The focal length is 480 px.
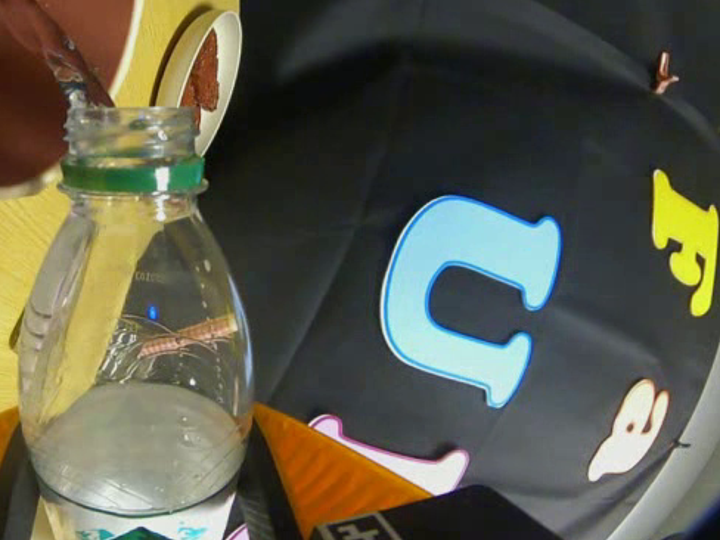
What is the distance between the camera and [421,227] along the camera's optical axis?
70.8 cm

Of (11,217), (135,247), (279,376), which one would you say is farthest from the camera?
(279,376)

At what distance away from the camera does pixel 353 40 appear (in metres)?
0.79

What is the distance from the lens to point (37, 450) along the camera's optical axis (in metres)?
0.09

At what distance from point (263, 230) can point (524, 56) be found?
691mm

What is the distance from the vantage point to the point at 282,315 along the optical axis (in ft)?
2.05

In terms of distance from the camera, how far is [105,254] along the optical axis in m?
0.09

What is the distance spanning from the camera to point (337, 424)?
2.018ft

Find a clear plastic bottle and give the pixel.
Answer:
[139,350]

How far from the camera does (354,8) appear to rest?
783 millimetres

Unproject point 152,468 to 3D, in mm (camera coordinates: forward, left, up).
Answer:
(96, 42, -54)

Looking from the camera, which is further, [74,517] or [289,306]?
[289,306]

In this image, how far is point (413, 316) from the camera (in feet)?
2.21

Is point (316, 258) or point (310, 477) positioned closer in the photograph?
point (310, 477)

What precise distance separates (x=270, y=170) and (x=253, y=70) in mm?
218

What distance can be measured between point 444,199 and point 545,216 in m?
0.20

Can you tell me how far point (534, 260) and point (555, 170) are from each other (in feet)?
0.65

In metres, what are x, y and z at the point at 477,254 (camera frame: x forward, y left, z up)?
(0.722, -0.181, 0.021)
